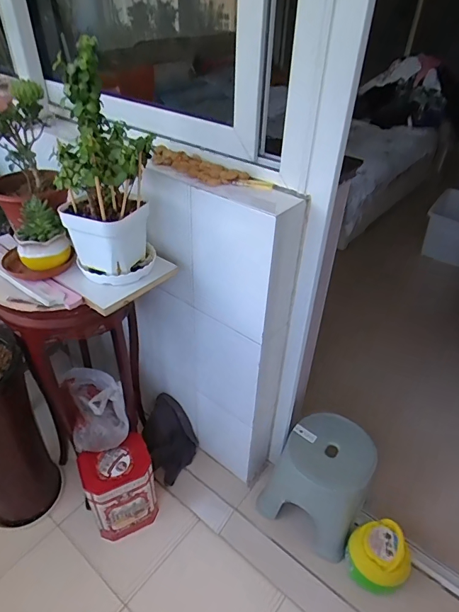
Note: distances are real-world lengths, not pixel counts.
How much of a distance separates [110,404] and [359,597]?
0.811 meters

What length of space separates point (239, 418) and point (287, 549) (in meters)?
0.385

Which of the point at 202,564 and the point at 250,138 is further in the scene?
the point at 202,564

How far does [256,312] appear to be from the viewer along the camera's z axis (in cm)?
87.6

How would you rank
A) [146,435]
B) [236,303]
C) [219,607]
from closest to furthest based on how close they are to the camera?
[236,303], [219,607], [146,435]

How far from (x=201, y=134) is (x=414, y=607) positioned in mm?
1269

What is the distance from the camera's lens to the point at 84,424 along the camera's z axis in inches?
40.20

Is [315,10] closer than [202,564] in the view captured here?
Yes

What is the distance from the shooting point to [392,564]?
0.983 meters

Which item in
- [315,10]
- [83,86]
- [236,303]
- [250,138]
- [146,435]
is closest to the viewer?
[315,10]

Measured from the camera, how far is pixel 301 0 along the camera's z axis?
0.573 meters

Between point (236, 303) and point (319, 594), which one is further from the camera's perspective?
point (319, 594)

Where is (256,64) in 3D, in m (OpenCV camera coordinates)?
(0.047, -0.431, 0.719)

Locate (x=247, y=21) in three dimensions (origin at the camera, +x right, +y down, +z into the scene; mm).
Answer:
(31, -481, 683)

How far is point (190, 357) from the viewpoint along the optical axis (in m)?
1.124

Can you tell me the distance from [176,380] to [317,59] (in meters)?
0.909

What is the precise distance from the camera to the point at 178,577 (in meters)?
1.079

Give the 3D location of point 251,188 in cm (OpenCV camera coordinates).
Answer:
(4.3, -23.5, 80.6)

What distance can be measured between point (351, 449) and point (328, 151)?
830mm

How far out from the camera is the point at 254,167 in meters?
0.819

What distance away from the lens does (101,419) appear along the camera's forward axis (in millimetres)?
1040

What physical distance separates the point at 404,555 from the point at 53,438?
1.045 metres

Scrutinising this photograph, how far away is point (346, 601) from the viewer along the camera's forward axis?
1.027 meters
